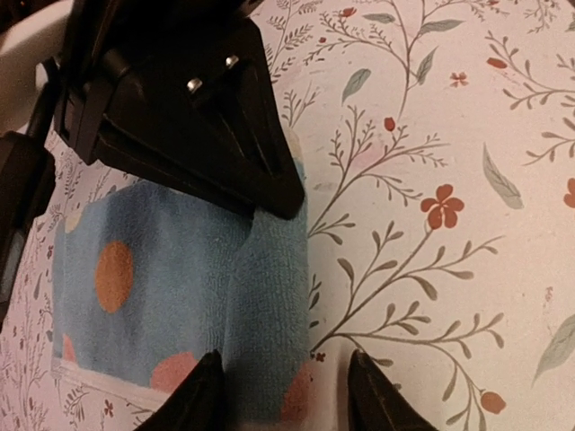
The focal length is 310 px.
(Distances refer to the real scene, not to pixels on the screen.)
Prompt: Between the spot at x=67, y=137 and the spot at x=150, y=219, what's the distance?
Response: Roughly 3.2 in

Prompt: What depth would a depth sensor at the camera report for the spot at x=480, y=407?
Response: Roughly 3.1 in

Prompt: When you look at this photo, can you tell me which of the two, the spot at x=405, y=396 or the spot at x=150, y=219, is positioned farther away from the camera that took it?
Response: The spot at x=150, y=219

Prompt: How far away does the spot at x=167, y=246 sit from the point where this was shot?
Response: Roughly 6.5 in

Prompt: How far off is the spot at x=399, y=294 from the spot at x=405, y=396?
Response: Roughly 1.5 in

